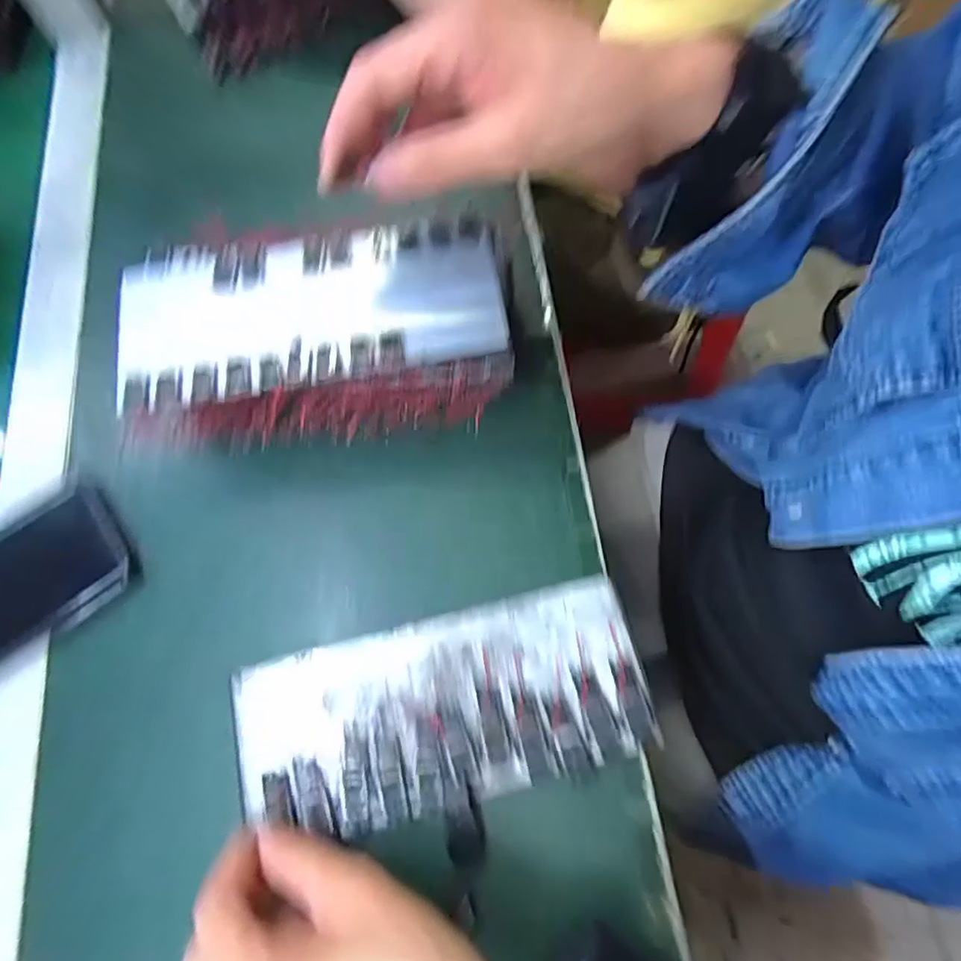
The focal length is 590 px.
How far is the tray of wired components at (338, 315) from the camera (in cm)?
32.9
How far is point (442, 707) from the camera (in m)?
0.287
